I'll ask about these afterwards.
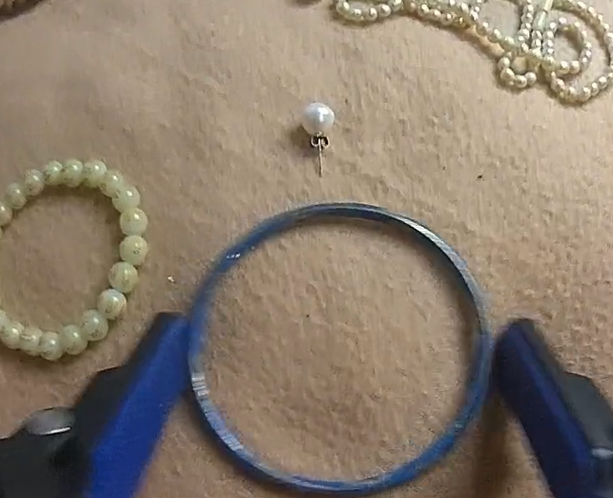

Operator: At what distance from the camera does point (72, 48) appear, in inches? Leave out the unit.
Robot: 6.3
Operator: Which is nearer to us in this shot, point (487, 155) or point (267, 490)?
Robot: point (267, 490)
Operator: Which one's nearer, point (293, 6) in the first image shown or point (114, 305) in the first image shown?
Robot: point (114, 305) in the first image shown
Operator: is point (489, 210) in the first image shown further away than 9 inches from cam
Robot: No
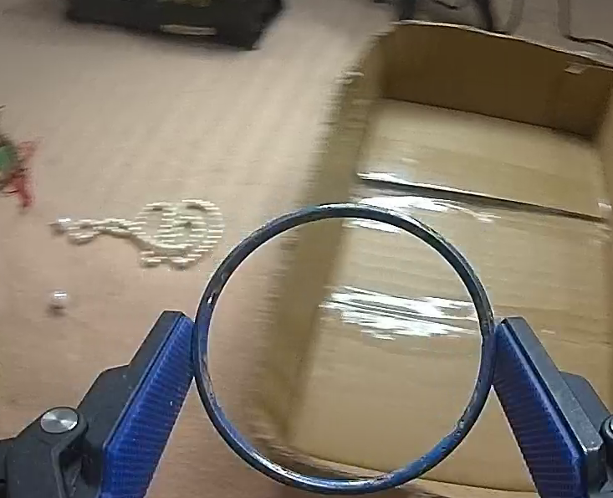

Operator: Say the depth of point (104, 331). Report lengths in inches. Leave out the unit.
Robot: 10.4
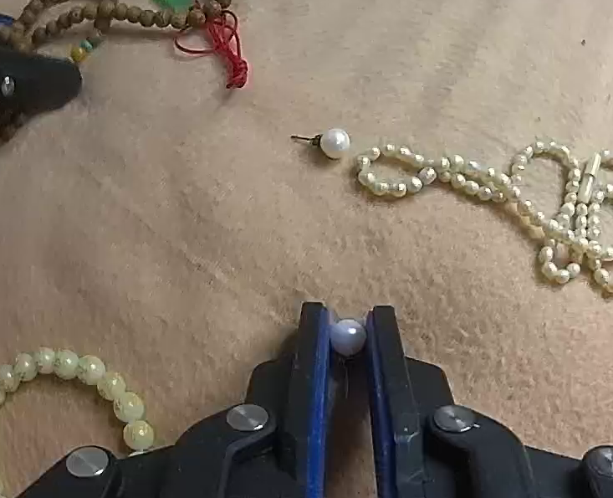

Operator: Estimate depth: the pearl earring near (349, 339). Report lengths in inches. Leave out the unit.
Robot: 4.7
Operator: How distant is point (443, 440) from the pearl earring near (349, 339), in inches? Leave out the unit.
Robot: 1.8
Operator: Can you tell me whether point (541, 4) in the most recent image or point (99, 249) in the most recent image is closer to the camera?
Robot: point (99, 249) in the most recent image
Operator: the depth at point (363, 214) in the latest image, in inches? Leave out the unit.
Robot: 5.5
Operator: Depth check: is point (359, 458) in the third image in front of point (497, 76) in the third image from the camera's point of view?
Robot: Yes
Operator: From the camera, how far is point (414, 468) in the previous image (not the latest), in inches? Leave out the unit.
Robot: 4.2
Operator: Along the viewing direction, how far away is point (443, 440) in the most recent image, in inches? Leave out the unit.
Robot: 3.0
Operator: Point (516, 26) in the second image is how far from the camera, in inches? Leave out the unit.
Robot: 15.6
